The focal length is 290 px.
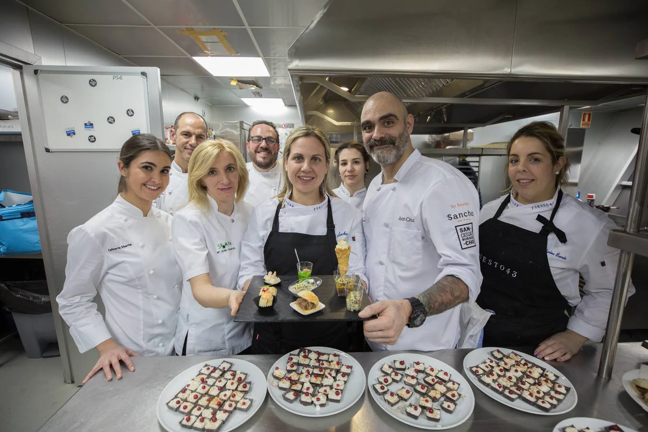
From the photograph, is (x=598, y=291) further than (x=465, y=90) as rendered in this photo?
No

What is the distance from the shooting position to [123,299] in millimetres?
1634

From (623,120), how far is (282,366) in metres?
7.08

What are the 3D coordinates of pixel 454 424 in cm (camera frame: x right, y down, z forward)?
(44, 71, 99)

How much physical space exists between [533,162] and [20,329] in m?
5.12

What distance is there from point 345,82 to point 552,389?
1.96 metres

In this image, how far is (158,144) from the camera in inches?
68.0

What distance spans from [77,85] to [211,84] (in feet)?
12.0

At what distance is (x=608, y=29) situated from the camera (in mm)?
1190

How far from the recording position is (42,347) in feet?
11.1

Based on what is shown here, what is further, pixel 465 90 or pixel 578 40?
pixel 465 90

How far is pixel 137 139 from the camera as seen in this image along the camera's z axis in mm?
1686

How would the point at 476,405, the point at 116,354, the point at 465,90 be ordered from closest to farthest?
1. the point at 476,405
2. the point at 116,354
3. the point at 465,90

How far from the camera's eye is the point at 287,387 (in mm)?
1142

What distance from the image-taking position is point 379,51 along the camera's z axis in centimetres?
115

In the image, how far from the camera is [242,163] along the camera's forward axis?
6.26 feet

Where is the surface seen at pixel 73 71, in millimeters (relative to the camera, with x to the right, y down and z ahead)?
(-2098, -1208, 2457)

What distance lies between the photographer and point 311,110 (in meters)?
2.46

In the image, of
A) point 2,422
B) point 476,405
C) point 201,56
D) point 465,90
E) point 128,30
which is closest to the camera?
point 476,405

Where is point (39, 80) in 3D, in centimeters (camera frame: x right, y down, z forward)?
(-237, -113, 244)

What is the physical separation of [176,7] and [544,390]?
4.05 metres

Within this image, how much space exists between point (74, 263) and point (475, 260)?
2.03 meters

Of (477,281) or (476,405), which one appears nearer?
(476,405)
